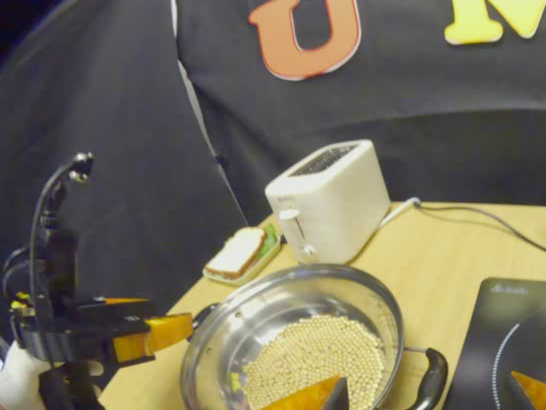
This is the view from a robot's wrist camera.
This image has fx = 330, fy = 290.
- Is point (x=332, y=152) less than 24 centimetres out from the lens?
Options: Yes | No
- No
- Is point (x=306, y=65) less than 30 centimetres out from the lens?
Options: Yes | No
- No
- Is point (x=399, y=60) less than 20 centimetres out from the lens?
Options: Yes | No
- No
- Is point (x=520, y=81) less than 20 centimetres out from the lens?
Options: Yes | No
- No
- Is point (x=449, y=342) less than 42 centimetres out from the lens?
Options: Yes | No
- Yes
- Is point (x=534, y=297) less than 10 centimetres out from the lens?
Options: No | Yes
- No
